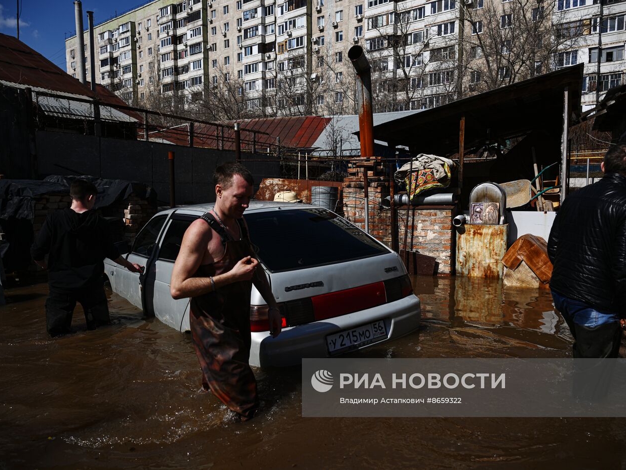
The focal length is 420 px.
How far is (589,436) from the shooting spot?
263 cm

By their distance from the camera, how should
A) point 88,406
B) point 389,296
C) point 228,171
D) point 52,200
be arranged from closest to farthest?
point 228,171 < point 88,406 < point 389,296 < point 52,200

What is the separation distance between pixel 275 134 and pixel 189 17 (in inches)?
1665

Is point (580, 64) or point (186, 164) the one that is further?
point (186, 164)

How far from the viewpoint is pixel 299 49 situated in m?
48.6

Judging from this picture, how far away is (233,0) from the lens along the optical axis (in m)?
54.2

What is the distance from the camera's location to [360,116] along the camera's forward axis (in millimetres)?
9093

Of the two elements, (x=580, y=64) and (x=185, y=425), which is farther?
(x=580, y=64)

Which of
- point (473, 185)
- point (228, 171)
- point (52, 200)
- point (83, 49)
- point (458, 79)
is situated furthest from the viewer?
point (458, 79)

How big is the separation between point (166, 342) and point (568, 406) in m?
3.53

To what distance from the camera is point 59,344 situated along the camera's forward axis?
14.0 feet

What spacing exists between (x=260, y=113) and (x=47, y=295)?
40059 mm

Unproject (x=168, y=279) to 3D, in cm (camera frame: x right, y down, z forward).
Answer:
(-135, 42, 392)

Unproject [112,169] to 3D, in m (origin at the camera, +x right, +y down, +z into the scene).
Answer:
(-5.43, -1.78, 11.28)

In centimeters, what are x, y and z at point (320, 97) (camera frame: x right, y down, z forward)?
(72, -1387, 4263)

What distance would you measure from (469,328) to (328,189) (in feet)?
17.8

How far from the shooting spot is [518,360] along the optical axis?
3800 mm

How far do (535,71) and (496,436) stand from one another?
106 ft

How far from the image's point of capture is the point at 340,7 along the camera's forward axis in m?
45.4

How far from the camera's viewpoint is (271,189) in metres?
12.0

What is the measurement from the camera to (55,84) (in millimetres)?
15592

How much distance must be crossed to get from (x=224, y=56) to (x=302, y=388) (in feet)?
196

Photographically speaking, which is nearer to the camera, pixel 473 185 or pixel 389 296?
pixel 389 296
